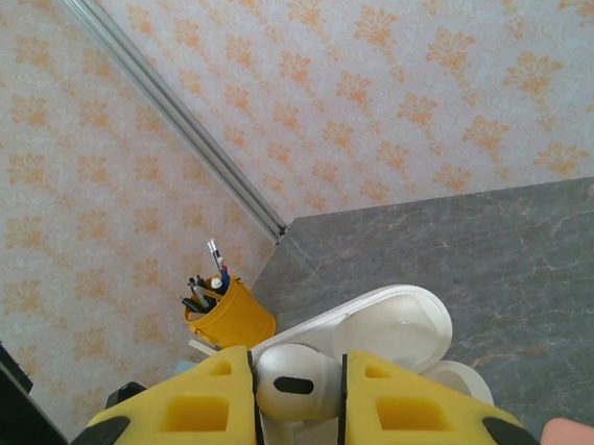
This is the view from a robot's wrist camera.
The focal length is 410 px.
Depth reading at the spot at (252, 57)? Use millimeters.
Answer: 623 mm
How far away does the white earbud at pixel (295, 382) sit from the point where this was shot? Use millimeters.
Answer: 80 mm
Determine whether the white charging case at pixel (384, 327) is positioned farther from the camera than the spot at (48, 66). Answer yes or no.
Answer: no
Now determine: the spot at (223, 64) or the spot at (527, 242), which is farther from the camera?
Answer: the spot at (223, 64)
